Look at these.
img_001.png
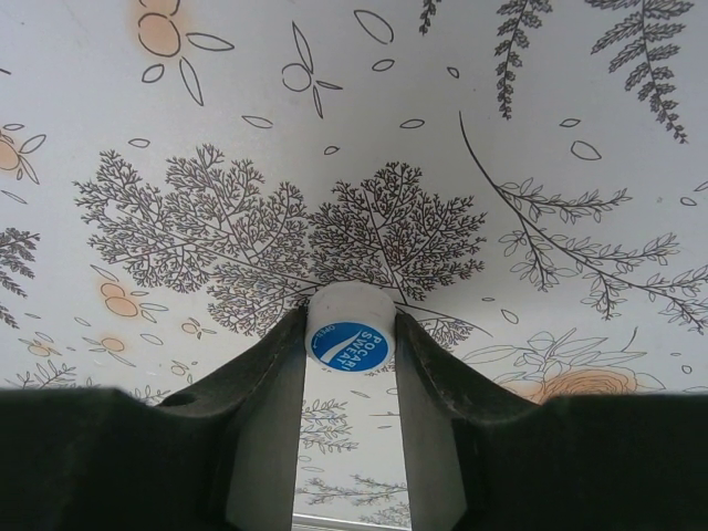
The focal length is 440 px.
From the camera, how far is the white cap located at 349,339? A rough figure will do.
14 centimetres
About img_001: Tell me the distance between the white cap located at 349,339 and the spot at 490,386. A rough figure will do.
6 centimetres
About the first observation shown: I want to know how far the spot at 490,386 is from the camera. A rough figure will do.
8 centimetres
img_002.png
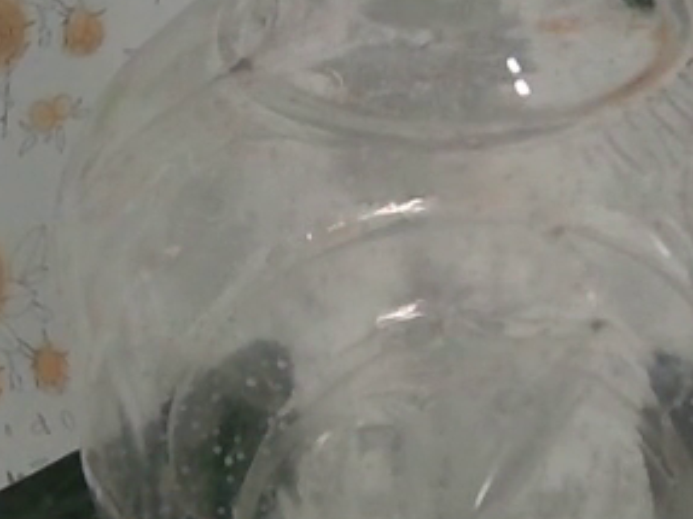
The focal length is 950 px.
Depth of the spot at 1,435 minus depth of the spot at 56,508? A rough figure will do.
33 centimetres
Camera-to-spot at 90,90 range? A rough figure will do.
40 centimetres
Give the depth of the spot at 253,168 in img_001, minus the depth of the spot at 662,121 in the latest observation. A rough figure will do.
-23 centimetres
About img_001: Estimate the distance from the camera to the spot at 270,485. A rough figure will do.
8 centimetres
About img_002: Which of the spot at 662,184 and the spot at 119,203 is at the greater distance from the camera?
the spot at 119,203
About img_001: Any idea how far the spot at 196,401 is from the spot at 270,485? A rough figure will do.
2 centimetres
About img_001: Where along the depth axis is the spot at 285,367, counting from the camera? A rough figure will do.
9 centimetres
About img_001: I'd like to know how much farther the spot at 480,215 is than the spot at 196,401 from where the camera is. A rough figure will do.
5 centimetres
